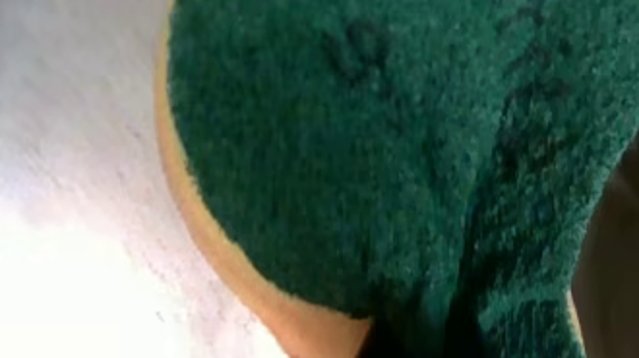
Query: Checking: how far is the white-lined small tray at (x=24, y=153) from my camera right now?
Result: 20.0 cm
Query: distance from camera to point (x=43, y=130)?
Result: 20.0 cm
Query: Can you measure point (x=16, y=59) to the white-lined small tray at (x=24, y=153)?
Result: 2.8 cm
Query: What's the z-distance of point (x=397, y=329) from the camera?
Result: 8.5 cm
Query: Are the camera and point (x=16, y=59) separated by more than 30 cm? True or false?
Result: false
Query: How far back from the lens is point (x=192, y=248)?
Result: 20.1 cm
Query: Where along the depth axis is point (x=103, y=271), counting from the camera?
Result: 20.1 cm
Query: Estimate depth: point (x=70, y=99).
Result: 20.0 cm
